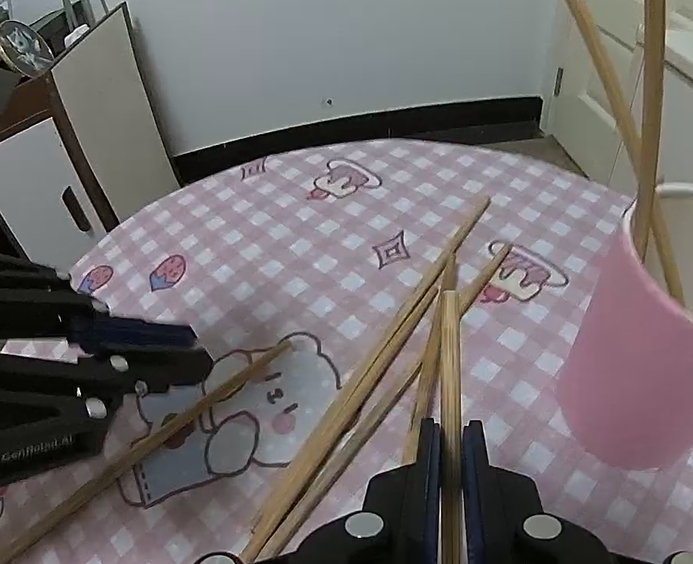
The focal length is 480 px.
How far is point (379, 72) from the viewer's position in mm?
1506

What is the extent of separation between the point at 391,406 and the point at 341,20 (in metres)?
1.436

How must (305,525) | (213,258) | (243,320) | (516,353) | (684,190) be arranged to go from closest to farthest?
(684,190), (305,525), (516,353), (243,320), (213,258)

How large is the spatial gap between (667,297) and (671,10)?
1178mm

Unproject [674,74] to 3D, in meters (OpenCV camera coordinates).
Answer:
(0.325, -0.228, 0.376)

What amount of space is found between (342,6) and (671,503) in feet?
4.972

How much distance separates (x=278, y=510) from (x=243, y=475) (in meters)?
0.028

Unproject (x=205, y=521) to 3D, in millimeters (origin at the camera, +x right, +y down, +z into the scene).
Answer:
(-71, 108, 198)

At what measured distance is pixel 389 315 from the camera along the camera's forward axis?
0.863 ft

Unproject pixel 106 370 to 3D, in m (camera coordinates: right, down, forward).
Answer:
(-0.087, 0.029, 0.153)

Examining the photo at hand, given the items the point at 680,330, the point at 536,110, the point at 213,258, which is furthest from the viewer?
the point at 536,110

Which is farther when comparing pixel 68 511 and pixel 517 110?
pixel 517 110

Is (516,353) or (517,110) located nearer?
(516,353)

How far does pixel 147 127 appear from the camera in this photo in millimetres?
1334

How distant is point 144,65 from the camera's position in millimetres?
1348

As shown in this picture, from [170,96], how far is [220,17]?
1.035 feet

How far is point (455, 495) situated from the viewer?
0.106 m

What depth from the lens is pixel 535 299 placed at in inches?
10.06

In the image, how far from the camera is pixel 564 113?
146.8 cm

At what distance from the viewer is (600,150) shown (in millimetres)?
1315

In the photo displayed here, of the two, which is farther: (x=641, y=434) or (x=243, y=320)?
(x=243, y=320)

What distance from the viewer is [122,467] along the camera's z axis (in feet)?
0.721

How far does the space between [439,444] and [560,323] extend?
166 mm
